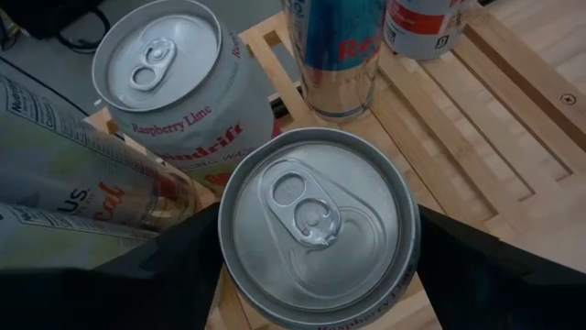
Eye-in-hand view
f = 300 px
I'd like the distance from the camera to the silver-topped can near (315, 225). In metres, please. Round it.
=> About 0.08m.
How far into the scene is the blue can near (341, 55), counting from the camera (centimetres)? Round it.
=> About 15cm.
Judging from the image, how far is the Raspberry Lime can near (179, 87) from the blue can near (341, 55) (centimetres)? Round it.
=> About 8cm.
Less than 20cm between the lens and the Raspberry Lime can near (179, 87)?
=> Yes.
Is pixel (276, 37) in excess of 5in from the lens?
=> Yes.
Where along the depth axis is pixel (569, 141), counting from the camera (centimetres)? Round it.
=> About 19cm.
